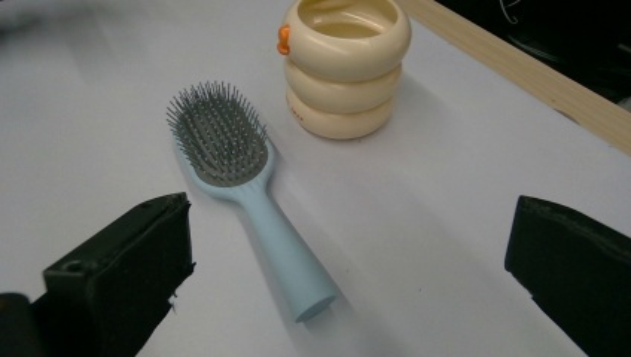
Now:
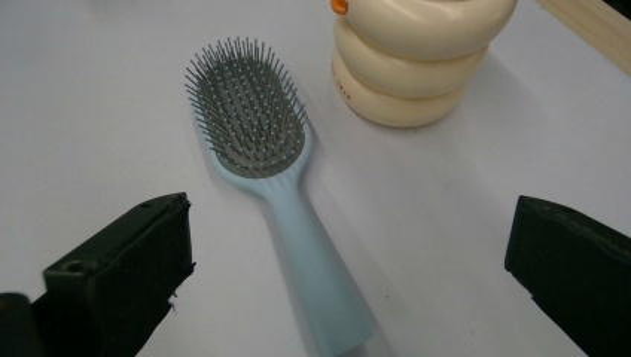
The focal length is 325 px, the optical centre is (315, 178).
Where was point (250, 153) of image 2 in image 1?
[224, 167]
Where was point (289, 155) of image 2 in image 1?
[256, 165]
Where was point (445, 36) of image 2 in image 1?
[362, 62]
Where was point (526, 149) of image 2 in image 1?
[447, 147]
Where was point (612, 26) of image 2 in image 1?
[504, 55]
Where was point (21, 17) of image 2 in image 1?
[16, 79]
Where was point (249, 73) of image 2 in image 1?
[218, 106]
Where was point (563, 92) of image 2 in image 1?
[471, 104]
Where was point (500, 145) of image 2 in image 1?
[427, 146]
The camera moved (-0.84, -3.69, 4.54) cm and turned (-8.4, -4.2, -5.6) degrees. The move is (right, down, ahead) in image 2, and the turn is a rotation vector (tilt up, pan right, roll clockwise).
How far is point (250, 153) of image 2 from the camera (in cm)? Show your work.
Same point in image 1: (224, 167)
Lens distortion: small
With the camera's turn undone = (224, 167) rotated by (8.4, 4.2, 5.6) degrees = (252, 112)
Shift in y = 112 − 153 = -41 px
Pixels from centre = 112 − 178 = -66 px
Depth = (focal length × move down − pixels from centre × move ahead) / shift = (325 × (-3.69) − (-66) × 4.54) / (-41) = (-1199.25 − (-299.64)) / (-41) = -899.61 / (-41) = 21.9 cm
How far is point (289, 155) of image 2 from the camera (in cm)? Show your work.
Same point in image 1: (256, 165)
Lens distortion: small
With the camera's turn undone = (256, 165) rotated by (8.4, 4.2, 5.6) degrees = (283, 112)
Shift in y = 112 − 155 = -43 px
Pixels from centre = 112 − 178 = -66 px
Depth = (focal length × move down − pixels from centre × move ahead) / shift = (325 × (-3.69) − (-66) × 4.54) / (-43) = (-1199.25 − (-299.64)) / (-43) = -899.61 / (-43) = 20.9 cm
